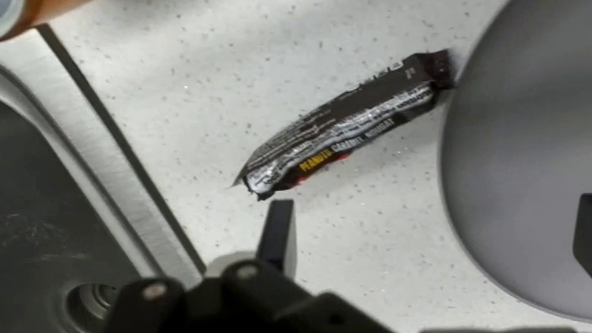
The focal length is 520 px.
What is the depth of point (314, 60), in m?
0.285
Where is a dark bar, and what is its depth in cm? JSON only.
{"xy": [344, 124], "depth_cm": 27.2}
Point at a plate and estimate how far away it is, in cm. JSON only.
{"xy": [540, 151], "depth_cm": 30.1}
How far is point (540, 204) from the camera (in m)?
0.317
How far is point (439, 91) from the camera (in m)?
0.262
